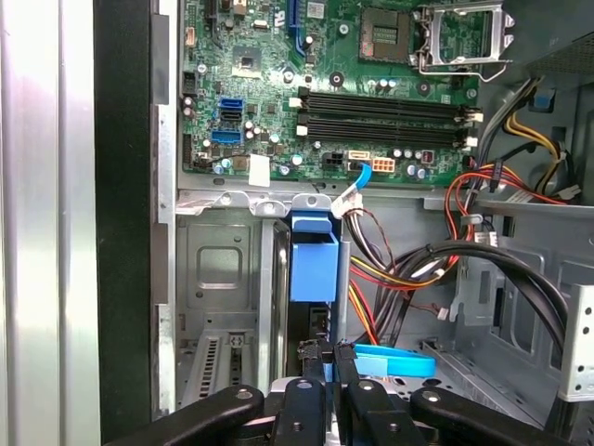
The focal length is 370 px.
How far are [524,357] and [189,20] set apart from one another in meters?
0.35

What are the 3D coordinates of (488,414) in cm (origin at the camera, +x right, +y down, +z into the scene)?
(5.3, 5.2, 10.1)

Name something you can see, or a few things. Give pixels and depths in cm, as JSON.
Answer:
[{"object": "disk", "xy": [314, 264], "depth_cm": 16.4}]

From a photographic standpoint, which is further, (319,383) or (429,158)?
(429,158)

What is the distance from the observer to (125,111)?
0.13 metres

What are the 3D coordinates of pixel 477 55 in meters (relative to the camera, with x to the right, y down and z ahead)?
(0.153, -0.146, 0.308)

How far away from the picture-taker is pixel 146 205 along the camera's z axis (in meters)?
0.14

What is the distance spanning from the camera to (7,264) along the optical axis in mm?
290

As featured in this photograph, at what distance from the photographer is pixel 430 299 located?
34.7cm

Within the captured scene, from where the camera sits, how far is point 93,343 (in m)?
0.31

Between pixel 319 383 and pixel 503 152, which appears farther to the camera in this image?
pixel 503 152

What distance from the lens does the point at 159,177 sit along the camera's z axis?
140 millimetres

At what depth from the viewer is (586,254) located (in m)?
0.21

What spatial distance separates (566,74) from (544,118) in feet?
0.15

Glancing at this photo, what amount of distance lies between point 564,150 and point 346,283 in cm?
29.5

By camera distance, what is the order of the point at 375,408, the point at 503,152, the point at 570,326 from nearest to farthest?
the point at 375,408, the point at 570,326, the point at 503,152

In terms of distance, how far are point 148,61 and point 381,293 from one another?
0.715ft

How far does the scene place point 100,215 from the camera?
0.13 metres
